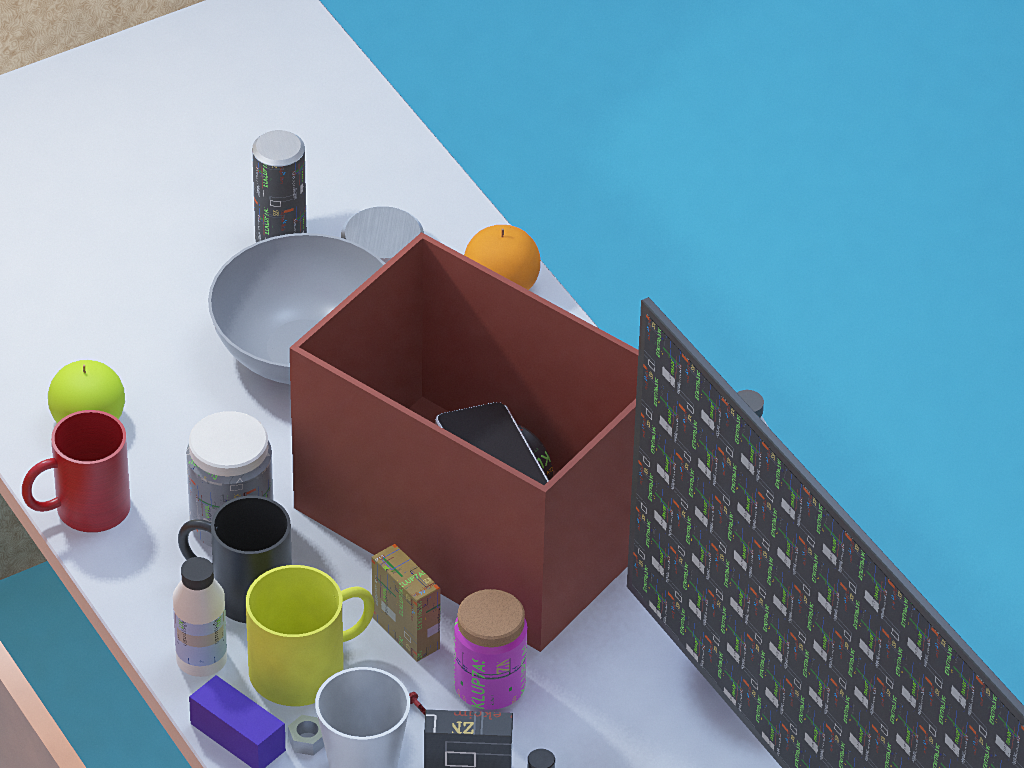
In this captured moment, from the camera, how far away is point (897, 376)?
18.444 feet

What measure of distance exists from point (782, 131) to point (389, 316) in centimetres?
166.3

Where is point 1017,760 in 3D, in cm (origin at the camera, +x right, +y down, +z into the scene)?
(40.0, 29.8, 358.6)

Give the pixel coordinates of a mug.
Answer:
(298, 632)

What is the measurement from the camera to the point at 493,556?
422.6 centimetres

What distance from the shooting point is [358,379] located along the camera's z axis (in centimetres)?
437.0

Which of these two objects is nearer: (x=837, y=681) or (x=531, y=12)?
(x=837, y=681)

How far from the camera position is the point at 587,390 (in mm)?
4321

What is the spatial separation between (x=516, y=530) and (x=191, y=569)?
301 mm

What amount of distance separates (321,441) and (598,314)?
4.694 ft

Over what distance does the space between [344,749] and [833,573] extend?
0.56 metres

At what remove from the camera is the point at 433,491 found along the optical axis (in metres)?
4.23

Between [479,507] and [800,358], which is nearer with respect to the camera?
[479,507]

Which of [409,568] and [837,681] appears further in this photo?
[409,568]

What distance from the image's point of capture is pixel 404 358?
4.43 metres

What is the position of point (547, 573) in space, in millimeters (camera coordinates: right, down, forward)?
(33, 176, 4200)

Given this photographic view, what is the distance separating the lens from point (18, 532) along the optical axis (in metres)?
5.32

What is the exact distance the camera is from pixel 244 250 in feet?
14.91
